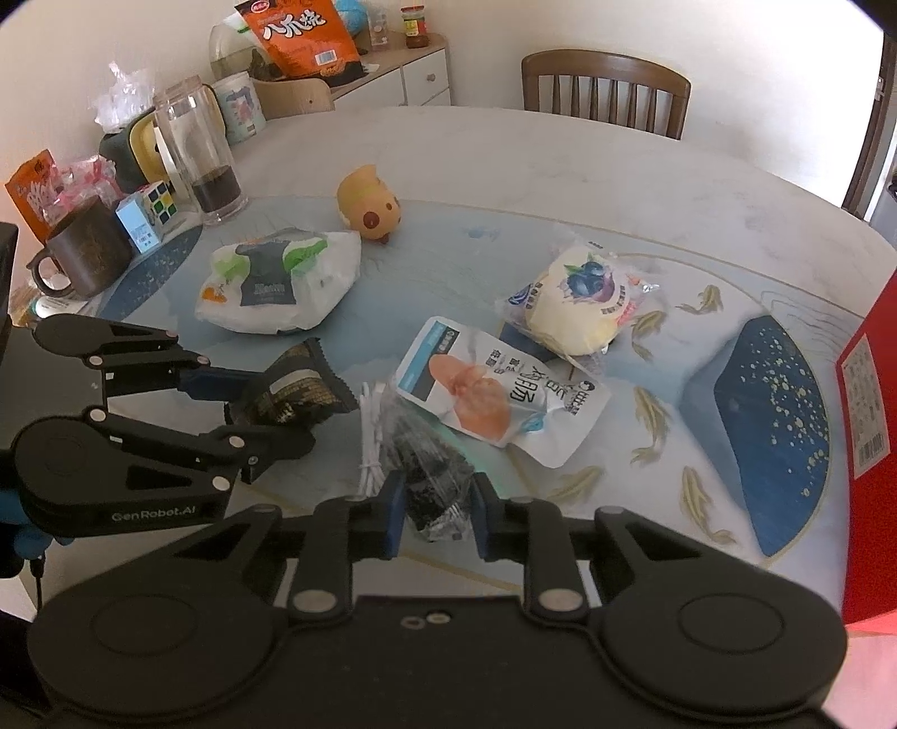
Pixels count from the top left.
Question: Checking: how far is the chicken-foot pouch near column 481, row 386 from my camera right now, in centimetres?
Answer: Roughly 21.8 cm from the viewpoint.

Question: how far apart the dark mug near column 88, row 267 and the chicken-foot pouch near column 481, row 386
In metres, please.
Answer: Roughly 0.464 m in a straight line.

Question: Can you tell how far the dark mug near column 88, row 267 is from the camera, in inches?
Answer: Roughly 13.4 in.

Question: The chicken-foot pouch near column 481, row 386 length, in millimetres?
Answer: It's 104 mm long.

